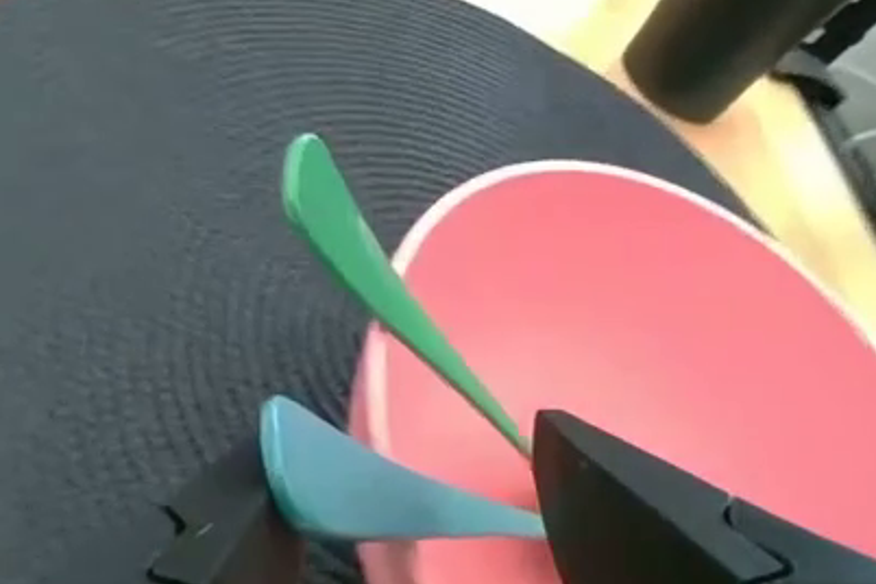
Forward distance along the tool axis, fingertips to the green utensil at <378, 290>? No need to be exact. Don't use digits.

two centimetres

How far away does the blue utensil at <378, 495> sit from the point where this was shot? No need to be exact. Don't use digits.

ten centimetres

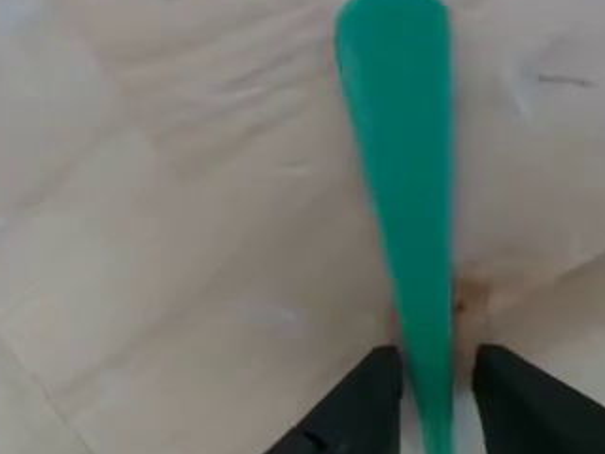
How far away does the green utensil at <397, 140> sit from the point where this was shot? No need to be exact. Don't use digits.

ten centimetres

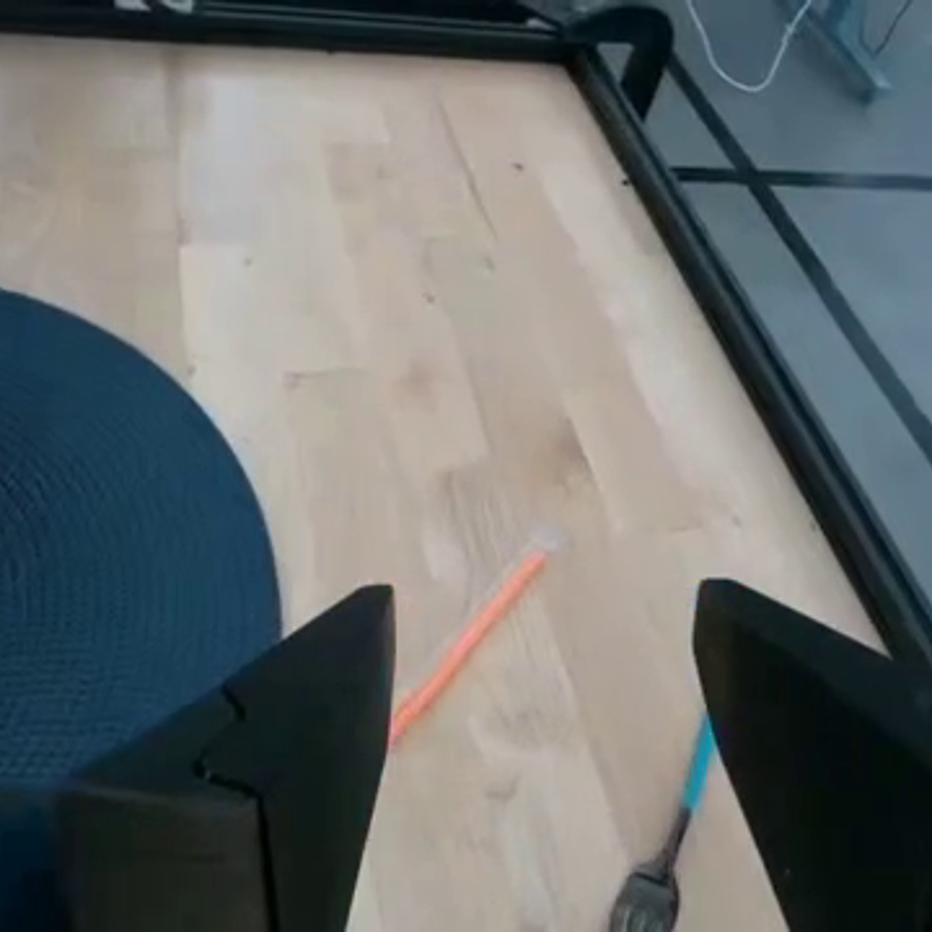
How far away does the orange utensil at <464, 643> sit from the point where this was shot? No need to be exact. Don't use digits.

thirty-five centimetres

